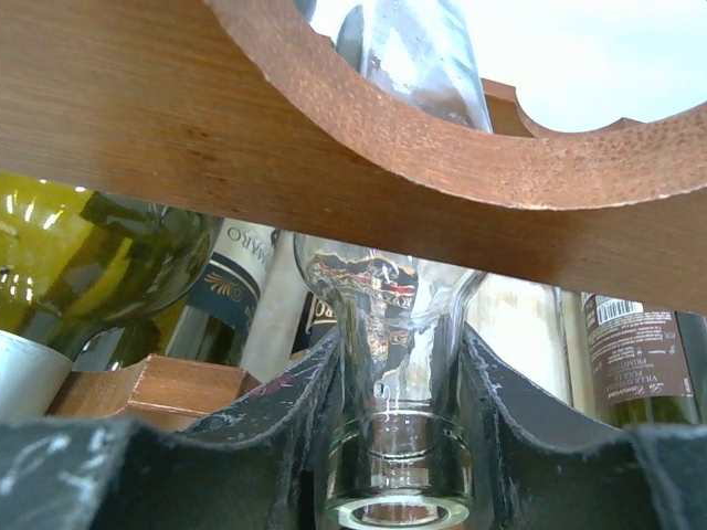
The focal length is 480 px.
Question: Is the bottle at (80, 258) sitting left or right of the brown label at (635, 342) in the photo?
Answer: left

Question: If the bottle is your reference, is the brown label up or down in this image?
Answer: down

Question: Would going 100 mm forward leave the gripper's fingertips short of the brown label? (yes/no)
Answer: no

Question: Suppose the brown label doesn't move. Would the bottle have to travel farther from the camera or closer to the camera to reach it?
Answer: farther

